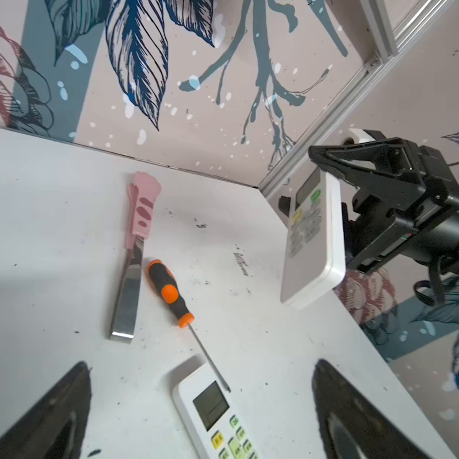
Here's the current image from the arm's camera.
In order to align with the screwdriver near (162, 279), should the arm translate left or right? Answer: Left
In order to align with the white remote near (215, 426), should the arm translate left or right? Answer: Right
I'm the arm. In my wrist camera, how far is the white remote near (215, 426) above or below where I'm pointing in cm? Answer: Down by 16.4 centimeters
